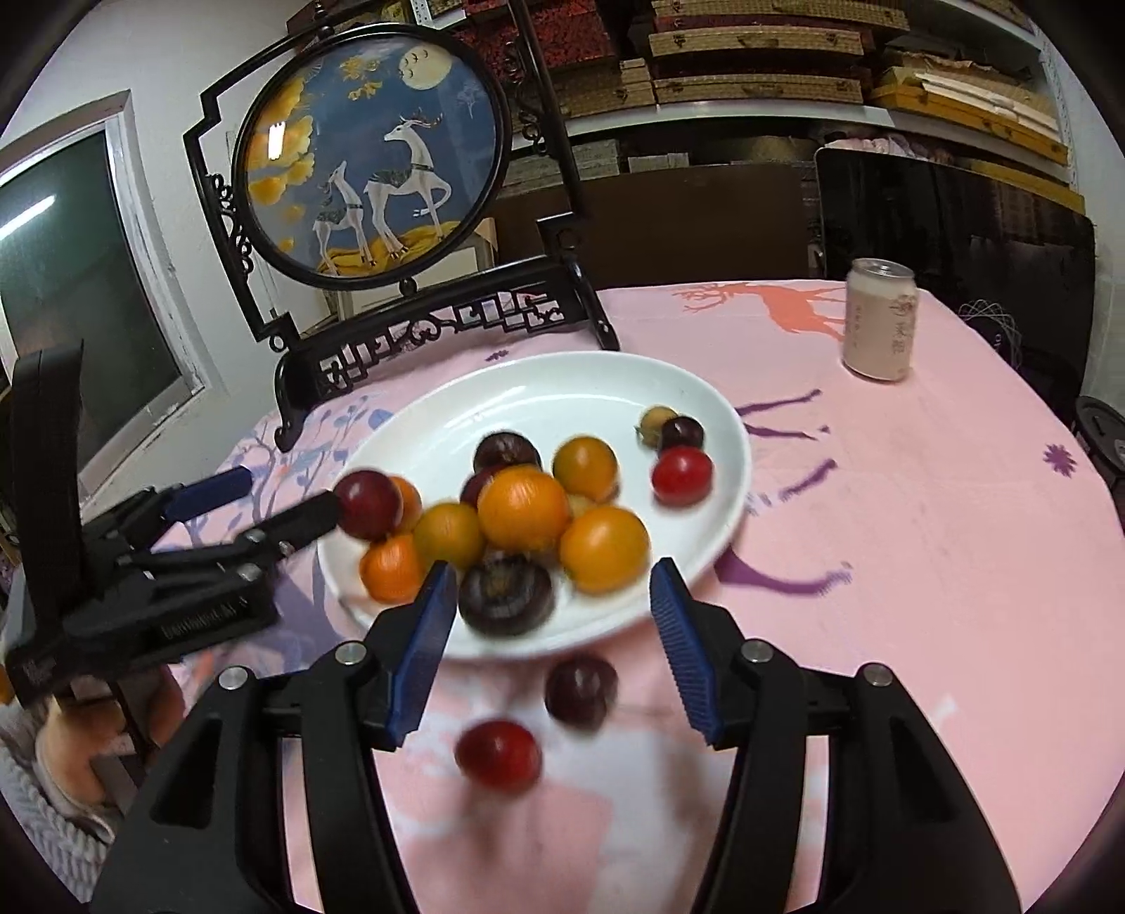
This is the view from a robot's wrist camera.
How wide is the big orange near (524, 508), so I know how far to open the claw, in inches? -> About 1.6 in, judging by the image.
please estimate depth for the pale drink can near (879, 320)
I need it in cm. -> Its depth is about 24.4 cm.
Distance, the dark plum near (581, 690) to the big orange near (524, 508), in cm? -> I get 7.7 cm.
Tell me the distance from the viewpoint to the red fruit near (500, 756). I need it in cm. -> Depth: 12.3 cm.
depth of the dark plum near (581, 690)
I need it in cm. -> 14.1 cm or so.
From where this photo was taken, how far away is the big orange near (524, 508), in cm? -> I'd estimate 18.0 cm.
